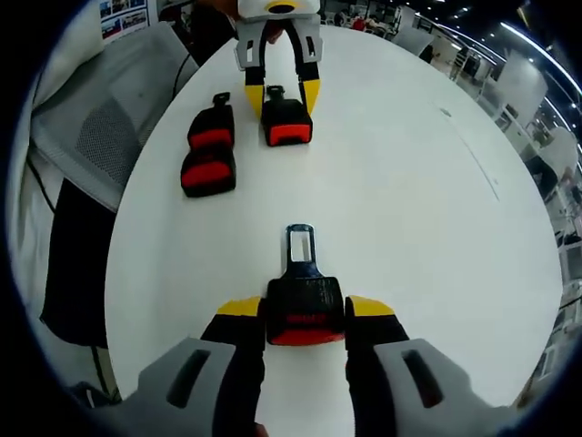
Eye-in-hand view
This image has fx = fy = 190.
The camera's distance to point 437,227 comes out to 0.180 meters.
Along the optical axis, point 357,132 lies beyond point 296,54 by 0.071 meters.
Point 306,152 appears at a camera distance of 0.209 meters.
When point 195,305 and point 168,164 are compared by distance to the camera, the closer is point 195,305.
